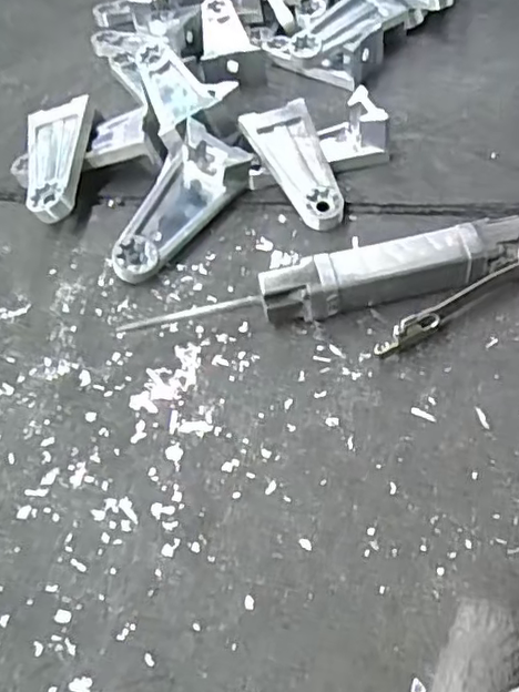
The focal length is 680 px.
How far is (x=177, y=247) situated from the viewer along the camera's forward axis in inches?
15.54

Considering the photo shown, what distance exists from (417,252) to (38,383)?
7.97 inches

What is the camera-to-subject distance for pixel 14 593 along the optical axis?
289 millimetres

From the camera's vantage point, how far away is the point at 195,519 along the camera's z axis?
0.30 m

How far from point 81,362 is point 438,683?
0.24 m

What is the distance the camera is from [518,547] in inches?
10.43

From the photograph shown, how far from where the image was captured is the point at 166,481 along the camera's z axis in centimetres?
31.0

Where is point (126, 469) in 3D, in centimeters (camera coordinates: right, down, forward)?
(-5.8, 5.5, 31.8)

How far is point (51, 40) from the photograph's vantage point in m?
0.61

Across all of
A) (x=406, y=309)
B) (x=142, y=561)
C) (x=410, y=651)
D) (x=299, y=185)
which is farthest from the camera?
(x=299, y=185)

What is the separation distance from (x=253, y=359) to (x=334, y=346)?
0.136 ft

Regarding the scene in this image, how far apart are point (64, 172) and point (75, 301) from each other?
8.8 cm

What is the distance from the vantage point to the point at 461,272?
0.34 m

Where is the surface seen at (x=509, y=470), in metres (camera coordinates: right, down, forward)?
(0.109, 0.054, 0.286)

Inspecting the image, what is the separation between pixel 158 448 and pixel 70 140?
0.22 metres

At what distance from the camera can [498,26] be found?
0.53 meters

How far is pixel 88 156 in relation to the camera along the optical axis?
0.44m

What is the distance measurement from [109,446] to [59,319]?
0.09m

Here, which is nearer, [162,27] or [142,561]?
[142,561]

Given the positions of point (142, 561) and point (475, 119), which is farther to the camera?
point (475, 119)

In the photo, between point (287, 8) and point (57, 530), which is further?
point (287, 8)

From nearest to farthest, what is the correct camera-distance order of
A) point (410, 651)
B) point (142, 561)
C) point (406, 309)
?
point (410, 651) < point (142, 561) < point (406, 309)

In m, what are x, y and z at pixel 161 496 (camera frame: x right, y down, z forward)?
(-0.041, 0.065, 0.306)
